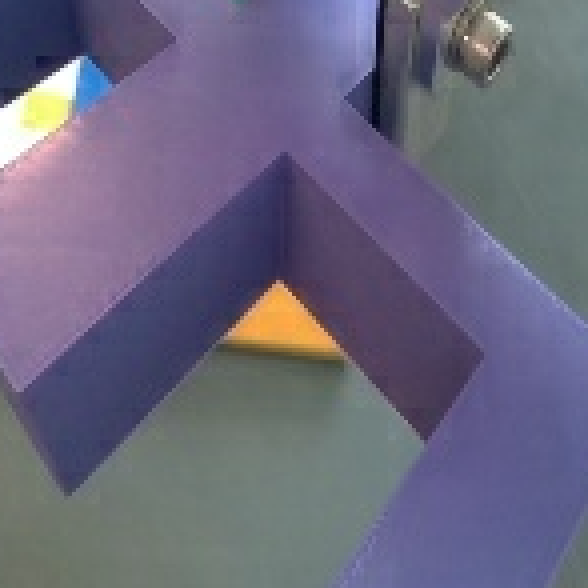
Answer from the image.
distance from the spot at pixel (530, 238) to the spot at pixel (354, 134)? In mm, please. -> roughly 330 mm
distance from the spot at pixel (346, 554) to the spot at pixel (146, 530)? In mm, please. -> roughly 92 mm
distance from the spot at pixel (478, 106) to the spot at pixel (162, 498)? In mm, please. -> roughly 346 mm
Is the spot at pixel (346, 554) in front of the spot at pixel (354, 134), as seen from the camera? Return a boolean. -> false
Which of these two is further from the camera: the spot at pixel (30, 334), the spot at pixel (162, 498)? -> The spot at pixel (162, 498) is more distant.
